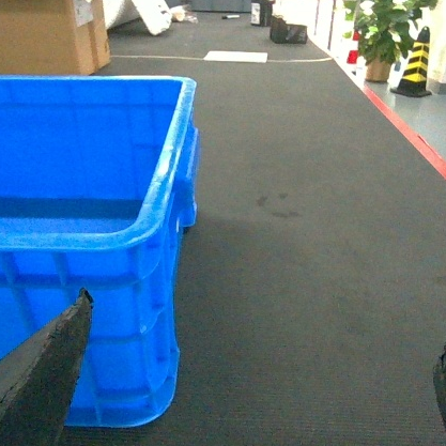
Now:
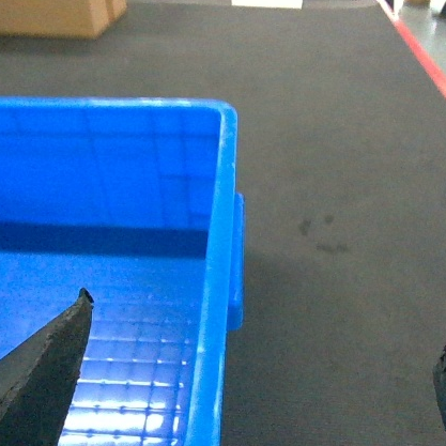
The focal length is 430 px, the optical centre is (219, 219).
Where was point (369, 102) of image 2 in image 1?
[322, 122]
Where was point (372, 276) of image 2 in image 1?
[320, 232]
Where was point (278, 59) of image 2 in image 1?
[243, 95]
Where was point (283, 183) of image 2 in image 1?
[244, 174]
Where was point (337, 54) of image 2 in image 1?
[295, 91]
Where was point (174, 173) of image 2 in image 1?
[144, 139]
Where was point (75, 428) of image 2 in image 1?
hidden
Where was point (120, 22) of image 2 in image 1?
[103, 72]
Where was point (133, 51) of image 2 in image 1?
hidden
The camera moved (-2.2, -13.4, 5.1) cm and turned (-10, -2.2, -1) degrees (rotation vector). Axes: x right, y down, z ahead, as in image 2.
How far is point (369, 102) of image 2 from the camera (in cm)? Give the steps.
Same point in image 1: (322, 122)
Lens distortion: small
Corrected for the turn = (322, 122) rotated by (10, 2.2, 1) degrees = (349, 40)
Disparity in y = 40 - 102 = -62 px
Pixels from centre = 40 - 219 = -179 px
Depth = (focal length * move down - pixels from centre * move ahead) / disparity = (430 * (-13.4) - (-179) * 5.1) / (-62) = (-5762 - (-912.9)) / (-62) = -4849.1 / (-62) = 78.2 cm
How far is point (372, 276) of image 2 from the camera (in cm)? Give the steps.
Same point in image 1: (320, 232)
Lens distortion: small
Corrected for the turn = (320, 232) rotated by (10, 2.2, 1) degrees = (339, 158)
Disparity in y = 158 - 276 = -118 px
Pixels from centre = 158 - 219 = -61 px
Depth = (focal length * move down - pixels from centre * move ahead) / disparity = (430 * (-13.4) - (-61) * 5.1) / (-118) = (-5762 - (-311.1)) / (-118) = -5450.9 / (-118) = 46.2 cm
